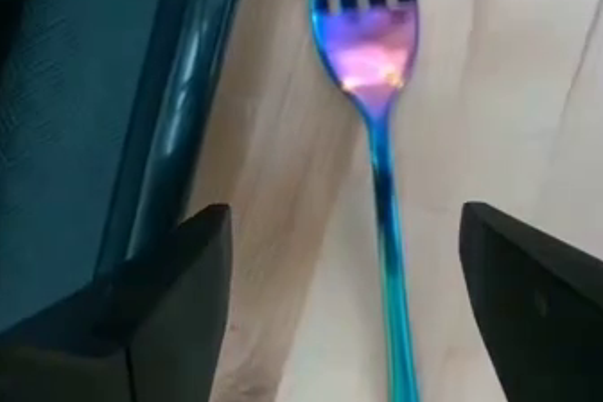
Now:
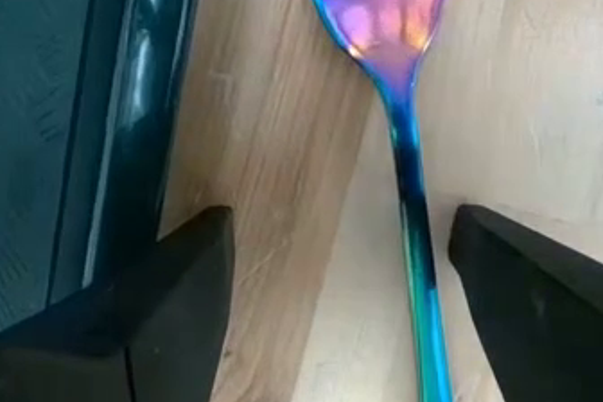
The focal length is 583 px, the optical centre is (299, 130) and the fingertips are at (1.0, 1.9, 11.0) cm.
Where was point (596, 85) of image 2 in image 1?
[538, 125]
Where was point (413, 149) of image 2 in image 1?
[388, 167]
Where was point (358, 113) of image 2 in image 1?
[348, 137]
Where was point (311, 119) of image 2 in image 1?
[311, 140]
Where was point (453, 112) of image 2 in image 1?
[422, 140]
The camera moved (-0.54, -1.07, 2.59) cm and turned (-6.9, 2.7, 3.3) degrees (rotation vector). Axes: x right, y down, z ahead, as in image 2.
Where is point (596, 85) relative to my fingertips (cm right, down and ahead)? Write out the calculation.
In image 1: (538, 125)
Lens distortion: small
Without the rotation = (538, 125) rotated by (6.9, -2.7, -3.3) degrees = (506, 42)
Disparity in x = 506 - 596 = -90 px
Pixels from centre = 506 - 299 = 207 px
Depth = (focal length · move right - pixels from centre · move ahead) / disparity = (583 · (-0.54) - 207 · 2.59) / (-90) = (-314.82 - 536.13) / (-90) = -850.95 / (-90) = 9.5 cm
Right of the camera = (x - centre x) · depth / focal length = (596 - 299) · 9.5 / 583 = 4.8 cm
Down from the camera = (y - centre y) · depth / focal length = (85 - 130) · 9.5 / 583 = -0.7 cm
From the fingertips = (right, down, depth) - fingertips = (4.8, -0.7, 9.5) - (1.0, 1.9, 11.0) = (3.8, -2.6, -1.5) cm
Would closing now pinch that exact spot? no
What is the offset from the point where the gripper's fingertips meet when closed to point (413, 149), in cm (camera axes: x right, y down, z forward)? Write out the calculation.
In image 1: (388, 167)
Lens distortion: small
Without the rotation = (388, 167) rotated by (6.9, -2.7, -3.3) degrees = (360, 92)
Disparity in y = 92 - 149 = -57 px
Pixels from centre = 92 - 130 = -38 px
Depth = (focal length · move down - pixels from centre · move ahead) / disparity = (583 · (-1.07) - (-38) · 2.59) / (-57) = (-623.81 - (-98.42)) / (-57) = -525.39 / (-57) = 9.2 cm
Right of the camera = (x - centre x) · depth / focal length = (413 - 299) · 9.2 / 583 = 1.8 cm
Down from the camera = (y - centre y) · depth / focal length = (149 - 130) · 9.2 / 583 = 0.3 cm
From the fingertips = (right, down, depth) - fingertips = (1.8, 0.3, 9.2) - (1.0, 1.9, 11.0) = (0.8, -1.6, -1.8) cm
Would closing now pinch that exact spot? no
